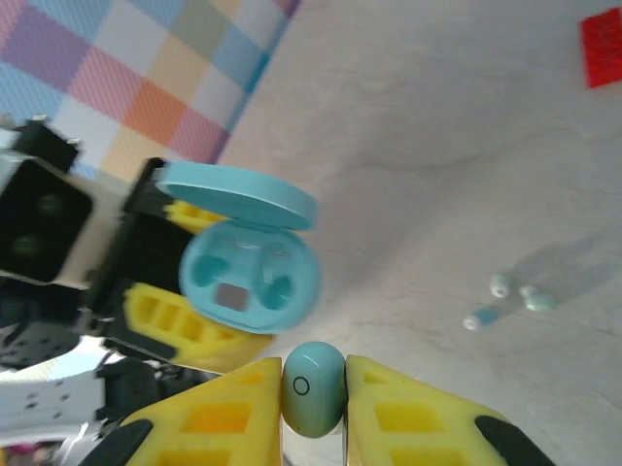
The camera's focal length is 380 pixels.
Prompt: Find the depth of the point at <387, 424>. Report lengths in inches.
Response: 3 inches

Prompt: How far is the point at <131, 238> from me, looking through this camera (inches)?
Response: 7 inches

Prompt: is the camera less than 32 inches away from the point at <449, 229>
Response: yes

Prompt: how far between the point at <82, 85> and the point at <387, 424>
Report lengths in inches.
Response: 27 inches

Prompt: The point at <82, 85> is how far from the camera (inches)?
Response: 23 inches

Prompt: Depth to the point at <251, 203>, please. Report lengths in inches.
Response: 5 inches

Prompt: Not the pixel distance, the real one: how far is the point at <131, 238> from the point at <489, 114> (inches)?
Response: 15 inches

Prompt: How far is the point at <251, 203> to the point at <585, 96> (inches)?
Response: 15 inches

